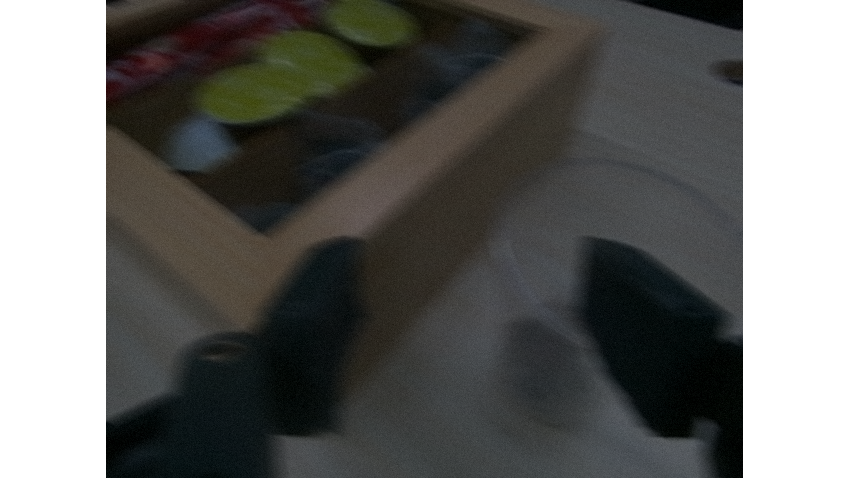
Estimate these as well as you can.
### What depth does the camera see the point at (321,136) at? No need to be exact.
20 centimeters

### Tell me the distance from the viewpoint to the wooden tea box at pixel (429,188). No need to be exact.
15 centimeters

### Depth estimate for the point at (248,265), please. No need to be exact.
13 centimeters

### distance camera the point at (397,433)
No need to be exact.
18 centimeters

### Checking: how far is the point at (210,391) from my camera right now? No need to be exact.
6 centimeters

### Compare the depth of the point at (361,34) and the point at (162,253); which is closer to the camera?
the point at (162,253)

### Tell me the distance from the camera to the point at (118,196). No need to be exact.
14 centimeters

